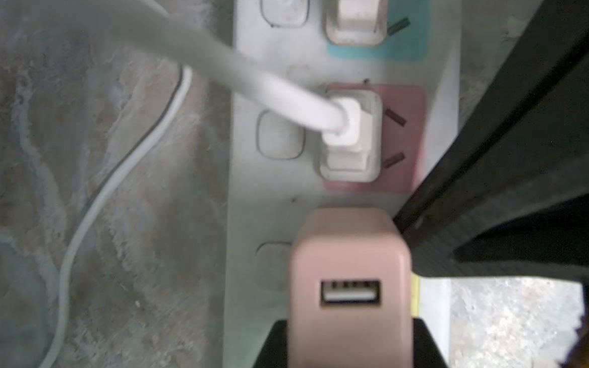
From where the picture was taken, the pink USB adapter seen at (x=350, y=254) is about 70 millimetres away.
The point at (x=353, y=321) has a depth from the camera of 71 millimetres.
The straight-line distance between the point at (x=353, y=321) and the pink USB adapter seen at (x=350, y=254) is 12 millimetres.
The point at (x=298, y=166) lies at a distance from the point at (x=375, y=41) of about 46 millimetres.
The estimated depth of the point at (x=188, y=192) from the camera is 153 millimetres.
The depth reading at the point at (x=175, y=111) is 146 millimetres.
